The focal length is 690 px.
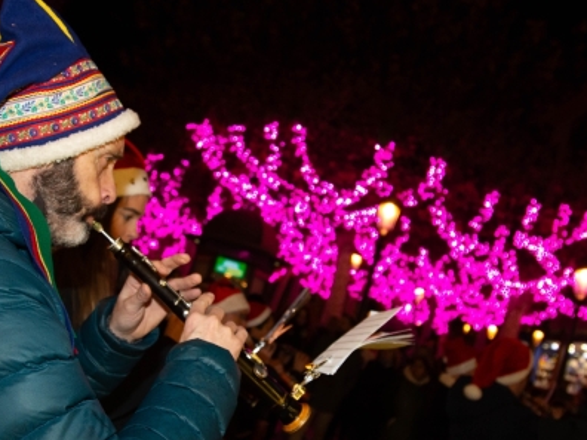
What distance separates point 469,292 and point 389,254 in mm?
2931

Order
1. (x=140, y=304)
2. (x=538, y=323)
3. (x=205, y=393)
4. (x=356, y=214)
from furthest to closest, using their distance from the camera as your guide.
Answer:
(x=538, y=323) > (x=356, y=214) > (x=140, y=304) > (x=205, y=393)

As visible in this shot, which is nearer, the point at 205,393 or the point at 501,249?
the point at 205,393

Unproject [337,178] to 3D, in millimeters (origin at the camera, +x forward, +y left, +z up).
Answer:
(17724, -1123, 1057)

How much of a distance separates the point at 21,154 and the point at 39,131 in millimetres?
77

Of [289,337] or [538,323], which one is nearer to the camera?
[289,337]

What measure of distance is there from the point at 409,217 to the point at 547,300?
5951 millimetres

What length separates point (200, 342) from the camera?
1.70 m

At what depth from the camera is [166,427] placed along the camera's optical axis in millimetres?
1494

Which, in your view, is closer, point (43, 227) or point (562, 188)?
point (43, 227)

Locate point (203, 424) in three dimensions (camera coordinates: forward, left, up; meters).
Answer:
(1.54, 0.20, -0.47)

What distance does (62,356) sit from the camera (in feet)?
4.63

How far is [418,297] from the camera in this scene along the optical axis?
49.7 feet

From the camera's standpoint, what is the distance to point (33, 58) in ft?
5.53

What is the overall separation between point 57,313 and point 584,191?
21.4 metres

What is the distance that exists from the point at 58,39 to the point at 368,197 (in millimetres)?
16918

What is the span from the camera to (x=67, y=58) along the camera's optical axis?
1.77 m

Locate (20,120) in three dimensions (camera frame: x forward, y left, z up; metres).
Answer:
(1.77, 0.70, 0.25)

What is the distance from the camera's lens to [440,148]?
18.4 m

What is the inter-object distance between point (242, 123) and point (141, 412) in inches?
657

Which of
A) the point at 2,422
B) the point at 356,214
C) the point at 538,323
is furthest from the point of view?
the point at 538,323

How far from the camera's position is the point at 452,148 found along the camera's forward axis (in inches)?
745

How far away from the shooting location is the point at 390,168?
18.2m
